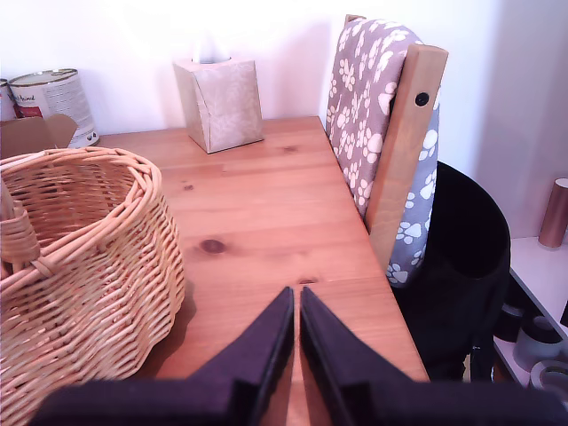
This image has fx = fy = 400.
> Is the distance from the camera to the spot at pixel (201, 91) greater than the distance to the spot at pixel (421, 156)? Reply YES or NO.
YES
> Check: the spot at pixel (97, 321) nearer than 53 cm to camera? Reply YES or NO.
YES
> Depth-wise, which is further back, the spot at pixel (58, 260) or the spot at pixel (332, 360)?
spot at pixel (58, 260)
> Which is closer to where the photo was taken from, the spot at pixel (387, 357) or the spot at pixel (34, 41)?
spot at pixel (387, 357)
